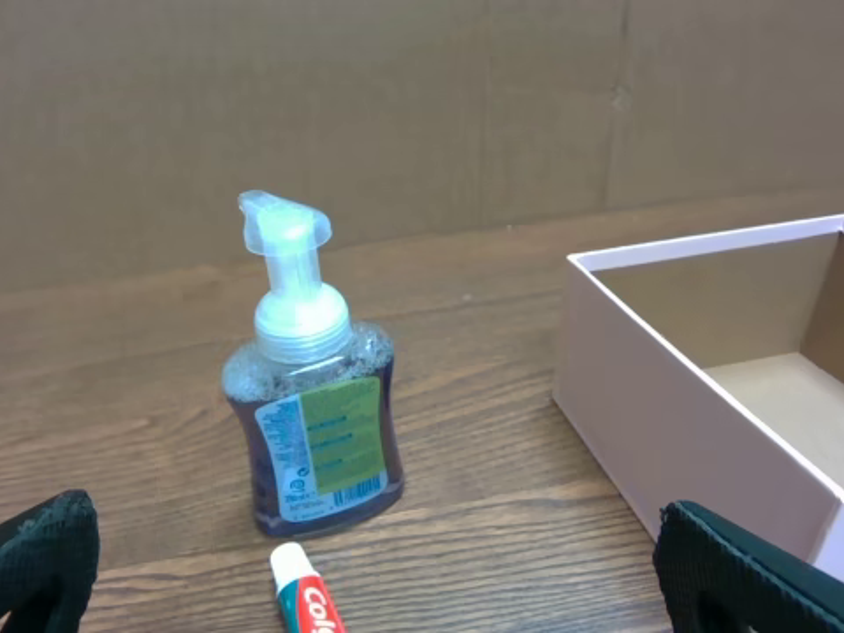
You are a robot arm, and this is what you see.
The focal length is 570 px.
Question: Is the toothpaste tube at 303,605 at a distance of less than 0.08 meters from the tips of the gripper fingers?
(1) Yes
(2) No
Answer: (2) No

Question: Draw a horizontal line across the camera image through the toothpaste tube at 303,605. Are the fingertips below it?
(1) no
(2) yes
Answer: (1) no

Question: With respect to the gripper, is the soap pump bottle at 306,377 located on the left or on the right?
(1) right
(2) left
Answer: (2) left

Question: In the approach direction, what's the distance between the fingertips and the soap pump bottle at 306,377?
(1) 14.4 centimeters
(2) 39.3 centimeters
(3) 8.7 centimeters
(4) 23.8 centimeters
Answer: (1) 14.4 centimeters

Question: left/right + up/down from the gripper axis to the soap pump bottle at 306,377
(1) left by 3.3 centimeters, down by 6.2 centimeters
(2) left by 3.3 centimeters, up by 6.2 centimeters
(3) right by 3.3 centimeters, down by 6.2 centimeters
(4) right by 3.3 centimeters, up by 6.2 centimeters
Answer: (1) left by 3.3 centimeters, down by 6.2 centimeters

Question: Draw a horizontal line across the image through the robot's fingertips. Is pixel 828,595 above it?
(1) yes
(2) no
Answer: (2) no

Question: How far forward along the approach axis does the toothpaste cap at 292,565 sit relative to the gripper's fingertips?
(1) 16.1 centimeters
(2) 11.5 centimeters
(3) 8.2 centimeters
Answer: (2) 11.5 centimeters

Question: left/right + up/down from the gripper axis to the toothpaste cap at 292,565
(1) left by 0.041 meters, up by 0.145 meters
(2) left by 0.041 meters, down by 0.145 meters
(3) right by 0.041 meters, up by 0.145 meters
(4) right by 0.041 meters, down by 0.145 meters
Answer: (2) left by 0.041 meters, down by 0.145 meters

